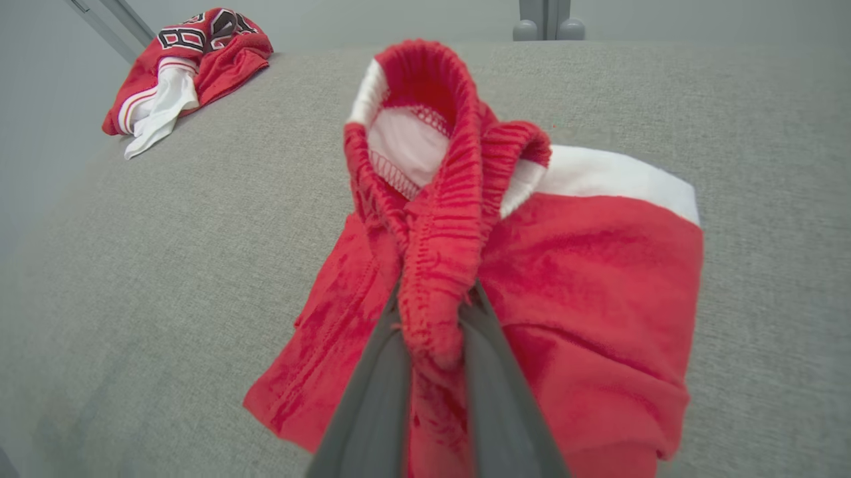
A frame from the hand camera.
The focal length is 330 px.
* **distance the garment at (205, 54) to the grey cushion at (157, 277) (cm):** 29.0
